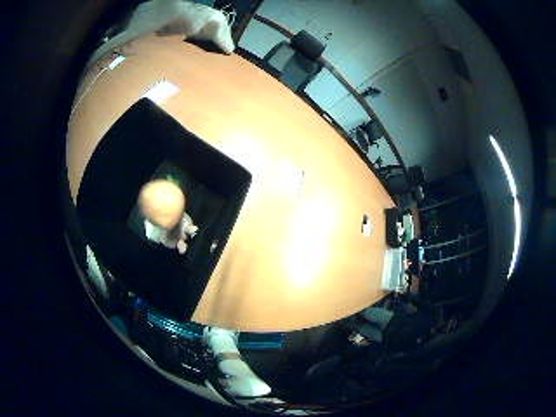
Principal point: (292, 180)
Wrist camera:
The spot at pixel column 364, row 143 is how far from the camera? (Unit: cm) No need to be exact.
237 centimeters
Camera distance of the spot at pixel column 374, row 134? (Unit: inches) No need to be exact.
92 inches
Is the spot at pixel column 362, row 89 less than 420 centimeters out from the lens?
Yes
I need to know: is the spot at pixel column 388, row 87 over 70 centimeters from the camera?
Yes
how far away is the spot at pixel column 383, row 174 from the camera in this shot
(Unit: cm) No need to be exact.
279 centimeters
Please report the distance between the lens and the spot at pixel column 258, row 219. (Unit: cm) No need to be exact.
47 centimeters
